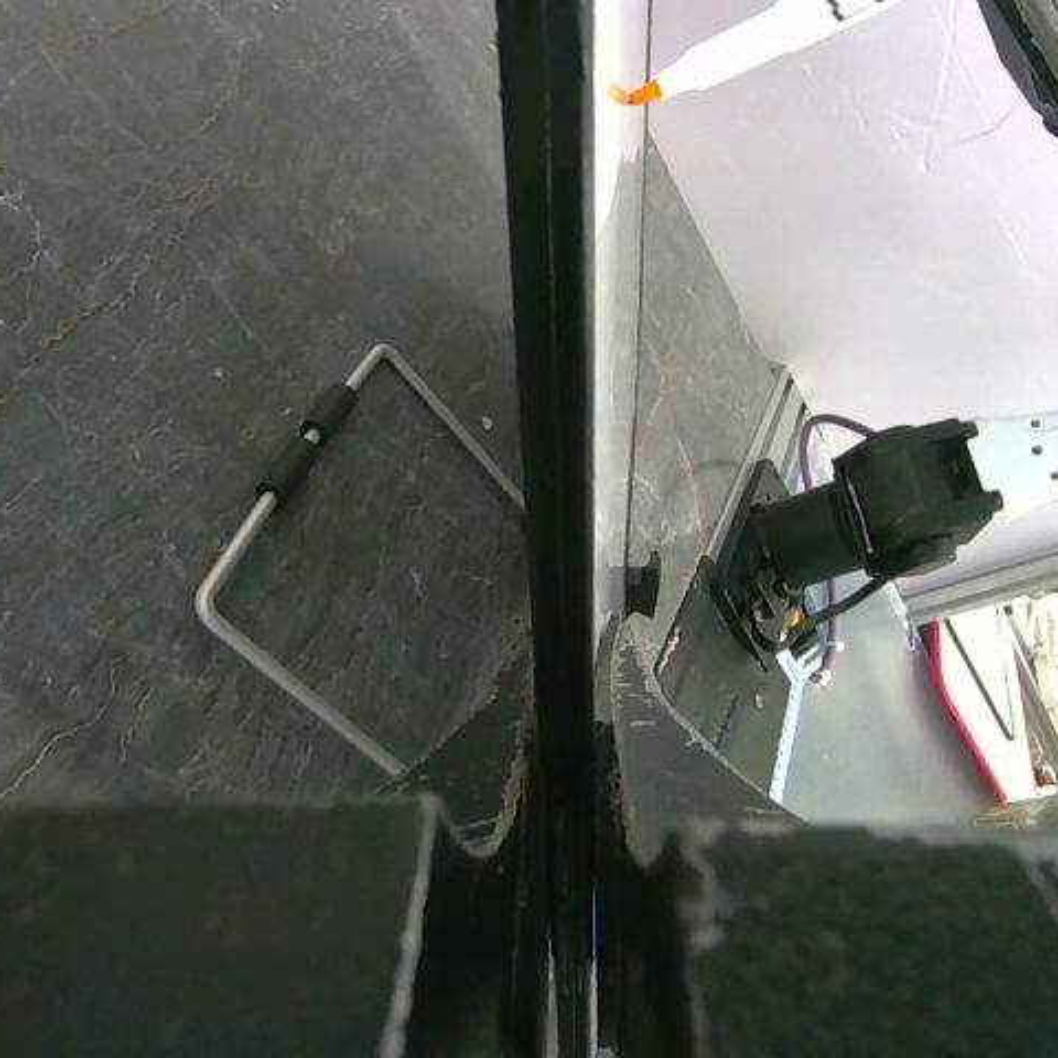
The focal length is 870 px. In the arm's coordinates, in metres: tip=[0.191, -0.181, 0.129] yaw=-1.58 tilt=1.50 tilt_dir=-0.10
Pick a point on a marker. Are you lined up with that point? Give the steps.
Marker: pixel (759, 38)
Spot straight below the gripper: (178, 789)
Gap right in the picture ≈ -0.010 m (as if seen from straight overhead; perspective puts the point's pixel right of the landing spot)
Gap up in the picture ≈ 0.113 m
Picture right, in the arm's axes = (cos(yaw), sin(yaw)) = (cos(-1.58), sin(-1.58)) = (-0.009, -1.000)
Picture up, in the arm's axes = (-sin(yaw), cos(yaw)) = (1.000, -0.009)
Move = gap right × picture right + gap up × picture up = -0.010 × (-0.009, -1.000) + 0.113 × (1.000, -0.009) = (0.113, 0.009) m
Goal = tip + move = (0.191, -0.181) + (0.113, 0.009) = (0.304, -0.172) m
Length of the move = √(0.113² + 0.009²) = 0.113 m
Lined up (within 0.02 m)? 0.113 ≥ 0.02, so no
